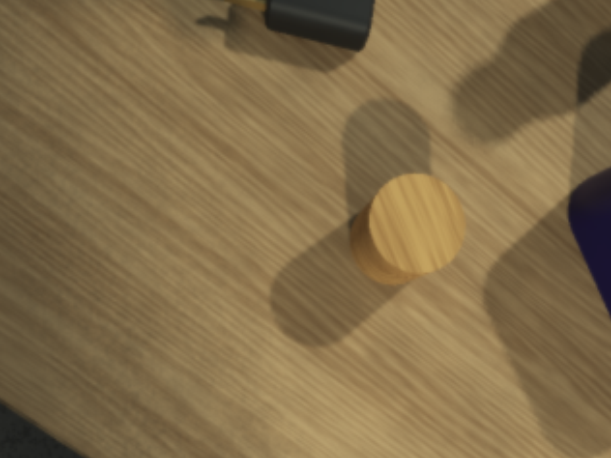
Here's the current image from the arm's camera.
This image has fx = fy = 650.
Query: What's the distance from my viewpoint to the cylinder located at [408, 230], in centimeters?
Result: 25.3
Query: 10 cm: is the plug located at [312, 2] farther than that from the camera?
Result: yes
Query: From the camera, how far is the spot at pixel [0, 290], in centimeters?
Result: 27.5
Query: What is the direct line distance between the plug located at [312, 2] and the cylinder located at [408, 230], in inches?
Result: 4.2
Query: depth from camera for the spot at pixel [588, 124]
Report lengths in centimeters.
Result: 31.8
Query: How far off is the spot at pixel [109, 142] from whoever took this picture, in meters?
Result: 0.292
